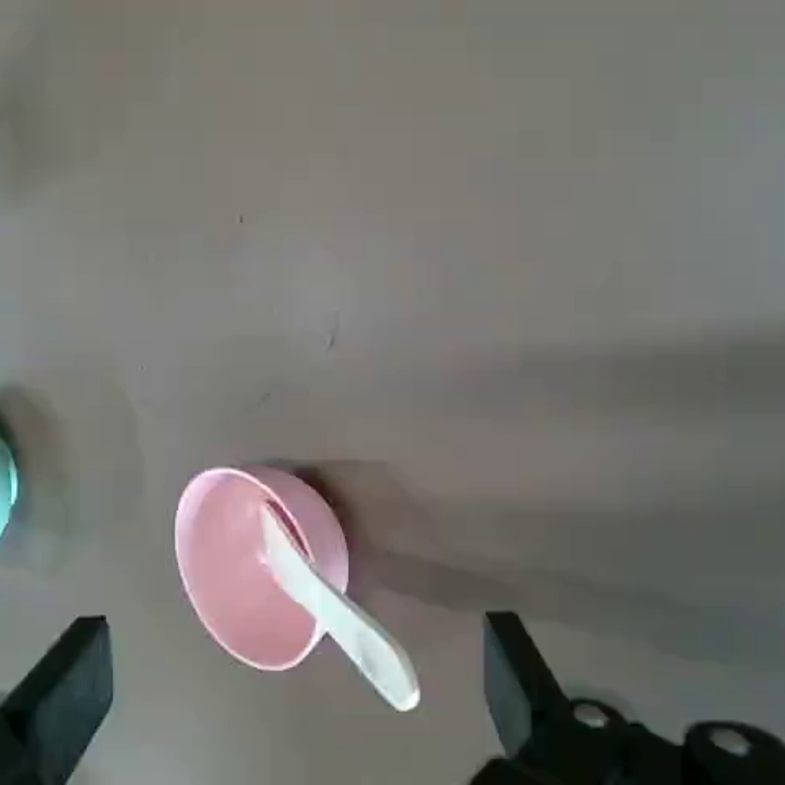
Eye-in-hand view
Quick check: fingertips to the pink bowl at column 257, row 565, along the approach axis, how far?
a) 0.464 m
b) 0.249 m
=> b
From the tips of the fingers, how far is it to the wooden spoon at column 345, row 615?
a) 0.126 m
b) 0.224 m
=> a
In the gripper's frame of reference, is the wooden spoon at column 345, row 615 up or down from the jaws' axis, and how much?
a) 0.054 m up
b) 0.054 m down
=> b
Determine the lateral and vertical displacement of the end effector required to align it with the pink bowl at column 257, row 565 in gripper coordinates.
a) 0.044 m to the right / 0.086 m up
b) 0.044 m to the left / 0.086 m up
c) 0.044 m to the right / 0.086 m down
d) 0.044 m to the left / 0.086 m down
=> d
